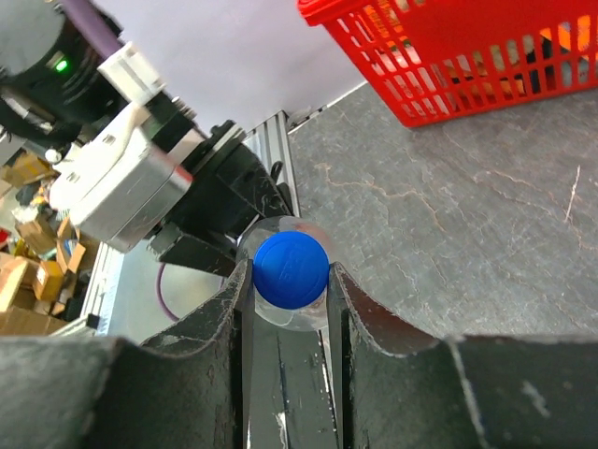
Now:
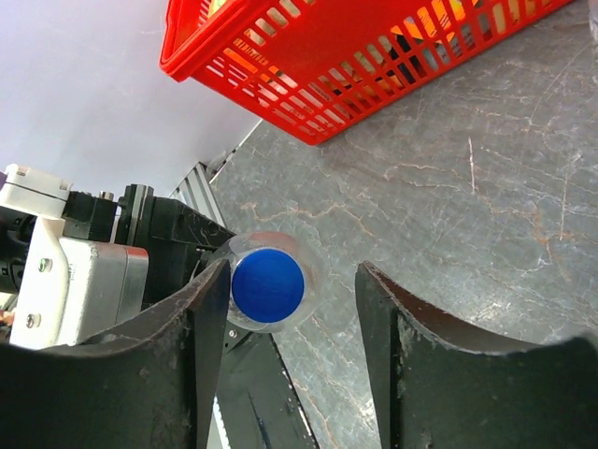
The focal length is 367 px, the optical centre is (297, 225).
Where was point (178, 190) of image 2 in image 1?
[255, 131]
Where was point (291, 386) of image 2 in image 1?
[320, 344]
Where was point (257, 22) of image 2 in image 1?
out of view
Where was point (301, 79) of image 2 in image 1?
[426, 56]
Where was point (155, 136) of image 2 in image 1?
[251, 72]
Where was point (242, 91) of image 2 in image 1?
[360, 52]
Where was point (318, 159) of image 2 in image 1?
[407, 142]
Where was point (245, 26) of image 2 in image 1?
out of view
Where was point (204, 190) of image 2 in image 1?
[280, 139]
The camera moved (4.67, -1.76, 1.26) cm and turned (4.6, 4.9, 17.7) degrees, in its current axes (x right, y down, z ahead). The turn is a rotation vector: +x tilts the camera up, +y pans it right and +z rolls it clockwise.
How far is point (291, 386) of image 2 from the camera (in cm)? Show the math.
Same point in image 1: (320, 344)
Lens distortion: small
With the camera's turn undone = (320, 344) rotated by (-4.6, -4.9, -17.7) degrees = (330, 368)
Disparity in x = 330 − 291 = 39 px
Pixels from centre = 330 − 297 = 33 px
Depth = (focal length × move right − pixels from centre × move ahead) ÷ disparity = (367 × 4.67 − 33 × 1.26) ÷ 39 = (1713.89 − 41.58) ÷ 39 = 1672.31 ÷ 39 = 42.9 cm
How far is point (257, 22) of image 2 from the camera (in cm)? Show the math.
Same point in image 1: out of view, so can't triangulate
Estimated depth ≈ 35.6 cm
